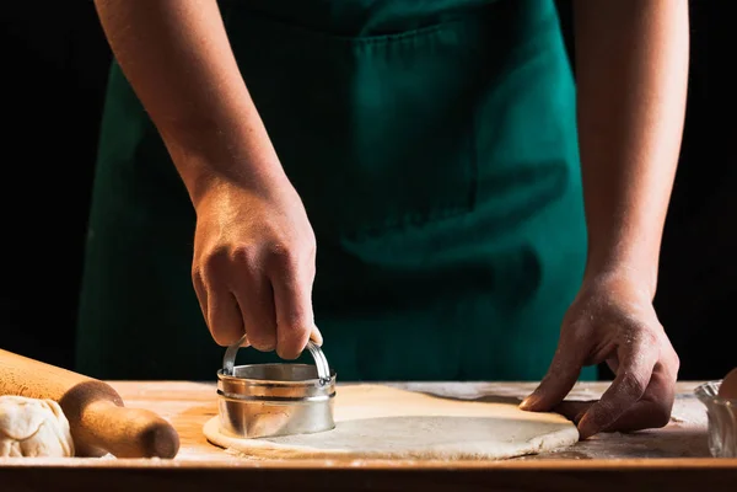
Which is physically bigger? the round cookie cutter or the raw dough located at (414, 429)
raw dough
Depth to the raw dough located at (414, 429), please. [mm] Digits only.
1120
what depth is the round cookie cutter at
[mm] Digits only.
1083
